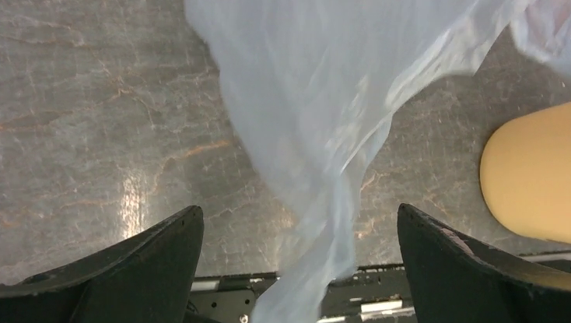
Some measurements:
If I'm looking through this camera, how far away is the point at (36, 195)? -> about 36.8 centimeters
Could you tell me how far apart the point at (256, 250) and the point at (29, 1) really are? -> about 38.0 centimeters
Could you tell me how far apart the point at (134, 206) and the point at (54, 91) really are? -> about 15.2 centimeters
